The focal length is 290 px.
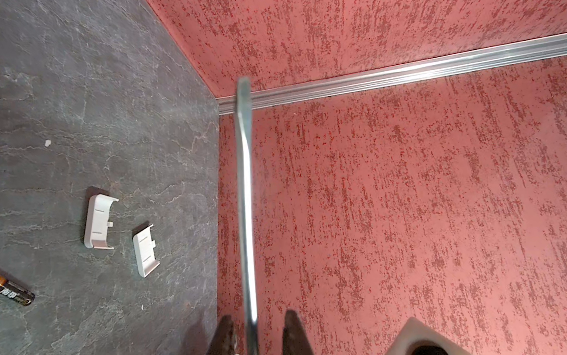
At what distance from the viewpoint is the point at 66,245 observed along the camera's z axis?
0.279m

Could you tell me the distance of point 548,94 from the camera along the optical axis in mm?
707

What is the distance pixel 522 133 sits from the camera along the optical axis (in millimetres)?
696

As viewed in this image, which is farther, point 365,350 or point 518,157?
point 518,157

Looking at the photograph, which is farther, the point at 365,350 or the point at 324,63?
the point at 324,63

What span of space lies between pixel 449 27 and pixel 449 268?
46.9cm

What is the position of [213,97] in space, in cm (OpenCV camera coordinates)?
(-18.0, -19.0, 72.3)

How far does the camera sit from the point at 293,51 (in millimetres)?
656

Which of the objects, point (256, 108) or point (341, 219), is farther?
point (256, 108)

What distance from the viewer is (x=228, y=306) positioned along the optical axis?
27.38 inches

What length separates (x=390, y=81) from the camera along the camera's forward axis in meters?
0.764

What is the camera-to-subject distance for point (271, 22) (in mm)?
568

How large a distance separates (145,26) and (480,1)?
0.612 meters

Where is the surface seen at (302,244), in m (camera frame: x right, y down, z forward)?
(0.040, 0.145, 0.711)

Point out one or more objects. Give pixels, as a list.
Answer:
- screwdriver [246, 196]

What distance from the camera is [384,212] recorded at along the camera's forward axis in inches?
27.55

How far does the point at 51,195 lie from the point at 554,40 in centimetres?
98.5

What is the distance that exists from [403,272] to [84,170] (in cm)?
62.4
